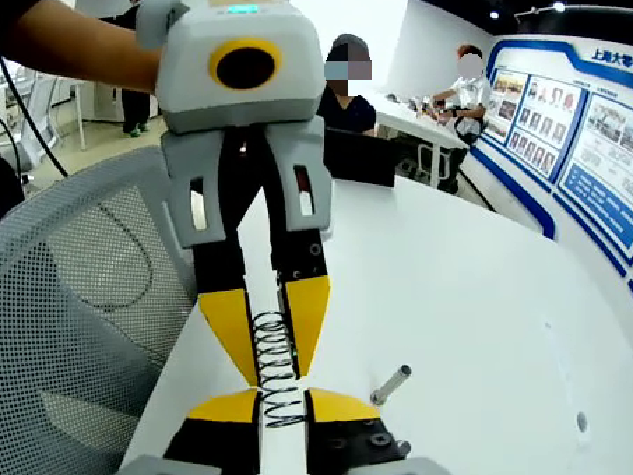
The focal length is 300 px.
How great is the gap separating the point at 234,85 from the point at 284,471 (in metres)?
0.26

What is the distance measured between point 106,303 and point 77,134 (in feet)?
11.95

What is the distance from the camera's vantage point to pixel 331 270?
0.40 metres

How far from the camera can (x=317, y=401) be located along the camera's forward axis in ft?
0.32

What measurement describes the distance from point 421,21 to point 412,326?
485.5 centimetres

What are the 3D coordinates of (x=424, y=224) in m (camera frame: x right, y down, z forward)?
(0.228, -0.029, 0.594)

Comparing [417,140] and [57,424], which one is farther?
[417,140]

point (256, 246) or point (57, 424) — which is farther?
point (256, 246)

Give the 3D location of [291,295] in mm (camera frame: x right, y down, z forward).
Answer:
(-11, 25, 126)

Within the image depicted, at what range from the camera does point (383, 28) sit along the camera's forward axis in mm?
3572

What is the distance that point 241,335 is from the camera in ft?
0.39

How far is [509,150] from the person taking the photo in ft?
9.78

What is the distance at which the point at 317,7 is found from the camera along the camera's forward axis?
3.48 metres

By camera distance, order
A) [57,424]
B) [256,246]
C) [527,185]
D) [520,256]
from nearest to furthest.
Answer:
1. [57,424]
2. [256,246]
3. [520,256]
4. [527,185]

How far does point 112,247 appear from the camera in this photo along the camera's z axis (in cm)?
22.8

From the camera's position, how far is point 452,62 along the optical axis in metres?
3.69

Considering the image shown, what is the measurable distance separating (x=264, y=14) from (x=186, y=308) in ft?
1.07

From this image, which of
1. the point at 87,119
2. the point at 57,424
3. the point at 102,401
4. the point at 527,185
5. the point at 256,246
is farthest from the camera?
the point at 87,119

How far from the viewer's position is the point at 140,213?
0.860 ft

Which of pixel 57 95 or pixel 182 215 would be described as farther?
pixel 57 95

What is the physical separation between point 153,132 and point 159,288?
3.28m

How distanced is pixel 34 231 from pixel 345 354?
31.4 cm

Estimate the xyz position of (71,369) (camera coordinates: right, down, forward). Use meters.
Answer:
(-0.205, 0.112, 0.167)
